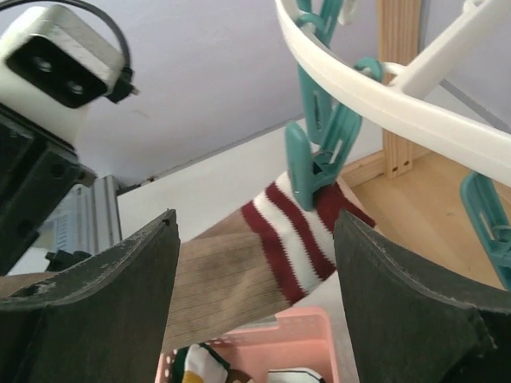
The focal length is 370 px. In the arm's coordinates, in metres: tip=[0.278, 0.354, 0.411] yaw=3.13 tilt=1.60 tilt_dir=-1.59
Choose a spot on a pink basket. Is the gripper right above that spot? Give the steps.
Pink basket: at (289, 344)
Where the gripper would land: (278, 269)
Gap right in the image ≈ -0.051 m, after correcting for the viewing angle (in raw pixels, the point is right of the landing spot)
Gap up in the image ≈ 0.070 m, after correcting for the viewing angle (in raw pixels, the point is below the landing spot)
Image right, in the arm's axes = (cos(yaw), sin(yaw)) = (cos(3.13), sin(3.13)) = (-1.000, 0.012)
Image up, in the arm's axes = (-sin(yaw), cos(yaw)) = (-0.012, -1.000)
Move = gap right × image right + gap up × image up = -0.051 × (-1.000, 0.012) + 0.070 × (-0.012, -1.000) = (0.050, -0.071) m
New position = tip + move = (0.278, 0.354) + (0.050, -0.071) = (0.328, 0.283) m
Length of the move = √(0.050² + (-0.071)²) = 0.087 m
Lined up (within 0.02 m)? 0.087 ≥ 0.02, so no
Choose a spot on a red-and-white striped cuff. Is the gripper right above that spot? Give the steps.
Red-and-white striped cuff: at (286, 242)
Where the gripper would land: (278, 269)
Gap right in the image ≈ 0.006 m
Gap up in the image ≈ 0.011 m
Image right, in the arm's axes = (cos(yaw), sin(yaw)) = (cos(3.13), sin(3.13)) = (-1.000, 0.012)
Image up, in the arm's axes = (-sin(yaw), cos(yaw)) = (-0.012, -1.000)
Move = gap right × image right + gap up × image up = 0.006 × (-1.000, 0.012) + 0.011 × (-0.012, -1.000) = (-0.006, -0.011) m
New position = tip + move = (0.278, 0.354) + (-0.006, -0.011) = (0.272, 0.343) m
Length of the move = √((-0.006)² + (-0.011)²) = 0.013 m
Lined up (within 0.02 m)? 0.013 < 0.02, so yes
